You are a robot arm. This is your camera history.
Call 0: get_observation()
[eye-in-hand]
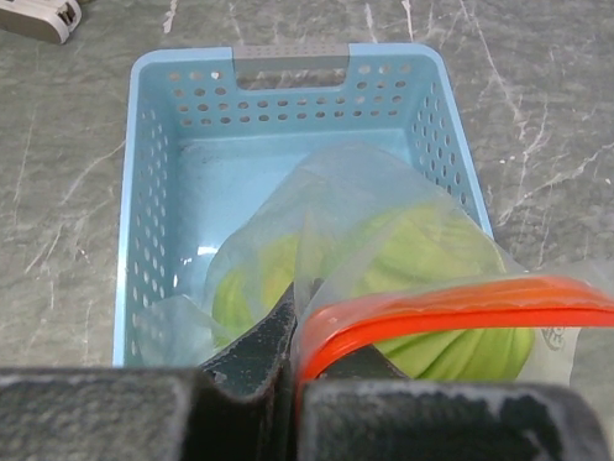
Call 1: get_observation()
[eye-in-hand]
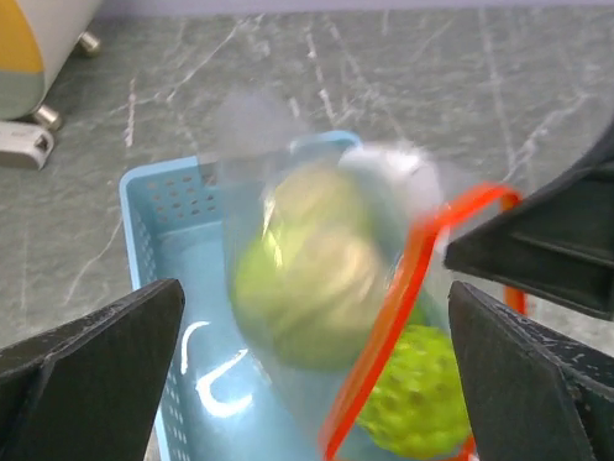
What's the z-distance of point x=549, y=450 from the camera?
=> 8.0 centimetres
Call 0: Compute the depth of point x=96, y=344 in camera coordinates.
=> 32.5 centimetres
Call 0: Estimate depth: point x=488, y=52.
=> 44.9 centimetres
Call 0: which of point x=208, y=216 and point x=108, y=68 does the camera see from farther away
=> Point x=108, y=68
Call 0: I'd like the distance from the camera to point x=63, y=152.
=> 38.4 centimetres
